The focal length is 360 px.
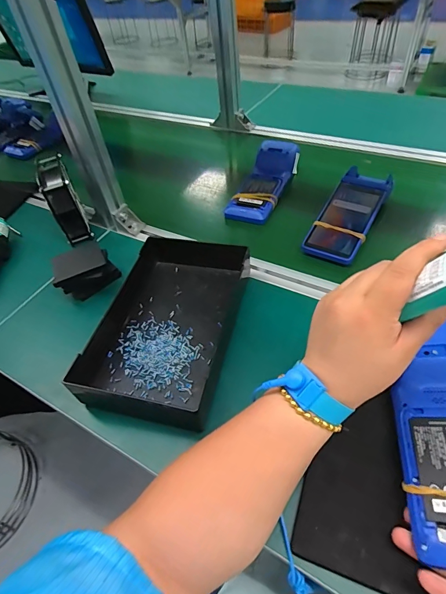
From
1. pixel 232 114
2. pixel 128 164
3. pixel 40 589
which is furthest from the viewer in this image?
pixel 128 164

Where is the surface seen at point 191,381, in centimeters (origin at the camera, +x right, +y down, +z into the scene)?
(-3.8, 10.2, 43.6)

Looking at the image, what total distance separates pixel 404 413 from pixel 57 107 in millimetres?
589

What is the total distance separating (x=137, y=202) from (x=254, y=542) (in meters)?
1.496

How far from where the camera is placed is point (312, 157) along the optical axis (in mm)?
748

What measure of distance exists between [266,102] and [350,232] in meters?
0.719

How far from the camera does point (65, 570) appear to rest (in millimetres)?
245

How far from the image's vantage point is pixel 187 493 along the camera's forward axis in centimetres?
29.4

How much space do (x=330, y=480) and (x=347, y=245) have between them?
341mm

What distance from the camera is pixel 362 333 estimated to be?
0.881 ft

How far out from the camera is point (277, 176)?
2.392 feet

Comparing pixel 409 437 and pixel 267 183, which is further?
pixel 267 183

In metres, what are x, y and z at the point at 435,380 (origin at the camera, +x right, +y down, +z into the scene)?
(0.214, 0.084, 0.362)

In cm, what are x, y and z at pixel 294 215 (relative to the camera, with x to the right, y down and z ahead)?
(15.9, -18.0, 79.8)

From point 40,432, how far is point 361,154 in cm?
119.8

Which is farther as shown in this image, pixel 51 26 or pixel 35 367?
pixel 35 367

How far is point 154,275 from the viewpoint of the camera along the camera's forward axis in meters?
0.558

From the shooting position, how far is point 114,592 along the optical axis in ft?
0.792

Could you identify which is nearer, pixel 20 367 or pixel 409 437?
pixel 409 437

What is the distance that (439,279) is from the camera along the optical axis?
0.236 m

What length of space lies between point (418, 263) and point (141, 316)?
0.365 metres

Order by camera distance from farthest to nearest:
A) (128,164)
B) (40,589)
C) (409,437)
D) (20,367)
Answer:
(128,164)
(20,367)
(409,437)
(40,589)

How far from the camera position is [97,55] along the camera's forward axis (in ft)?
3.361
